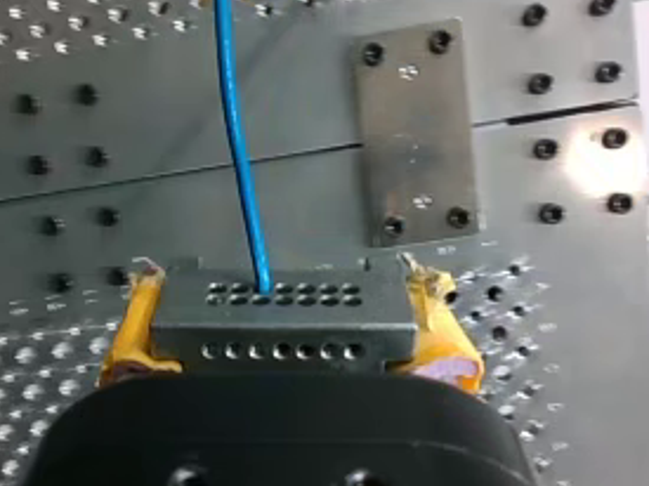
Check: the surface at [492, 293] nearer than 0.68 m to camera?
yes

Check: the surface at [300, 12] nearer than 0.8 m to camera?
yes

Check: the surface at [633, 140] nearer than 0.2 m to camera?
no

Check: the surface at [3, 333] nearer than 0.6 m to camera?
yes

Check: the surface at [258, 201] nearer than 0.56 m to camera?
yes

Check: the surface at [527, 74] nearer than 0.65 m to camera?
yes

